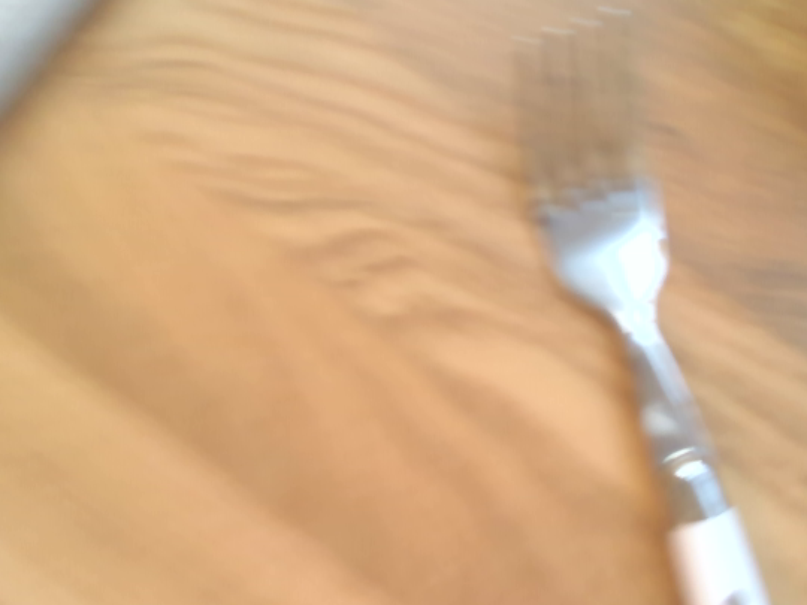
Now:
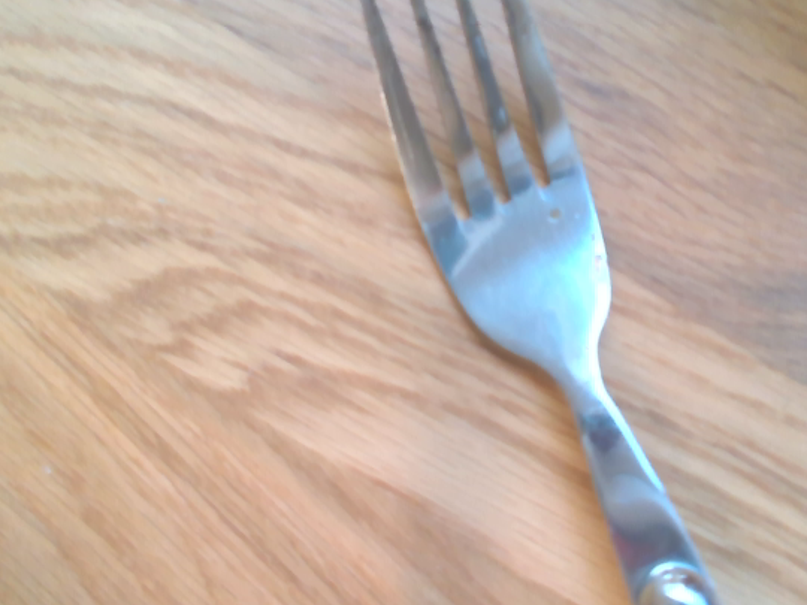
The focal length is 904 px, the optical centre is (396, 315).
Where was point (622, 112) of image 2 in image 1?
[672, 146]
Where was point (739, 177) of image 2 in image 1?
[747, 196]
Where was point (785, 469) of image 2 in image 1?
[761, 397]
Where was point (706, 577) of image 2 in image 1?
[702, 463]
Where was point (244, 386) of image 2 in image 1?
[399, 313]
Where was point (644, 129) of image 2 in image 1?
[686, 158]
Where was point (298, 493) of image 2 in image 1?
[430, 389]
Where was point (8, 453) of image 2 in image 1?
[236, 346]
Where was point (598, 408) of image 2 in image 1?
[639, 346]
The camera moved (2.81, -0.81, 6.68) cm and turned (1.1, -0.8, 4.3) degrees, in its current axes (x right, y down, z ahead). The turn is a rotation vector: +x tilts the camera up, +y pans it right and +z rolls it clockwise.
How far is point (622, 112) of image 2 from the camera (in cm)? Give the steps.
In image 1: (672, 146)
Lens distortion: small
With the camera's turn undone = (672, 146) rotated by (-1.1, 0.8, -4.3) degrees = (672, 143)
Disparity in x = 672 - 622 = 50 px
Pixels from centre = 672 - 396 = 276 px
Depth = (focal length × move right - pixels from centre × move ahead) / disparity = (904 × 2.81 - 276 × 6.68) / 50 = (2540.24 - 1843.68) / 50 = 696.56 / 50 = 13.9 cm
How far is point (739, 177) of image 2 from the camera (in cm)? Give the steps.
In image 1: (747, 196)
Lens distortion: small
With the camera's turn undone = (747, 196) rotated by (-1.1, 0.8, -4.3) degrees = (751, 186)
Disparity in x = 751 - 739 = 12 px
Pixels from centre = 751 - 396 = 355 px
Depth = (focal length × move right - pixels from centre × move ahead) / disparity = (904 × 2.81 - 355 × 6.68) / 12 = (2540.24 - 2371.4) / 12 = 168.84 / 12 = 14.1 cm
